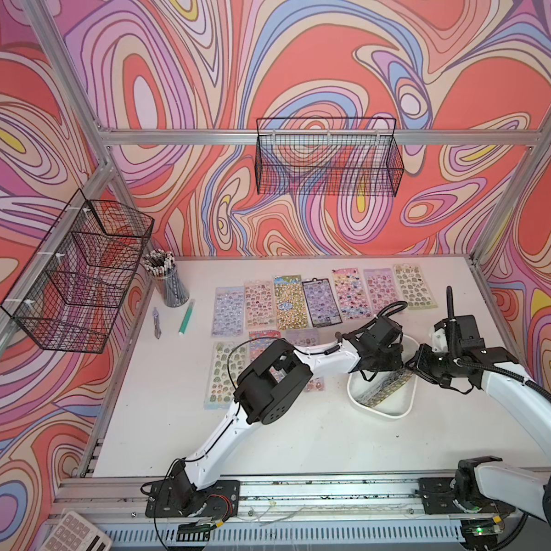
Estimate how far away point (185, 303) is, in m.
1.091
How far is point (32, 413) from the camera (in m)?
0.702
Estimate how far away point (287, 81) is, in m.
0.833
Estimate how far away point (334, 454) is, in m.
0.808
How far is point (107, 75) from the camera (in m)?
0.805
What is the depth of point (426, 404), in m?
0.896
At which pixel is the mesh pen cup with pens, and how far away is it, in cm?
(160, 265), 96.5 cm
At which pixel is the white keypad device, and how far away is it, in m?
(71, 532), 0.693 m
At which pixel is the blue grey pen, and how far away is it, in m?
(155, 314), 1.054 m
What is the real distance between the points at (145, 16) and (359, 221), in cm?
77.9
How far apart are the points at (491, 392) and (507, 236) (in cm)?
71.3
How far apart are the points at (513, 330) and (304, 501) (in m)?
0.815
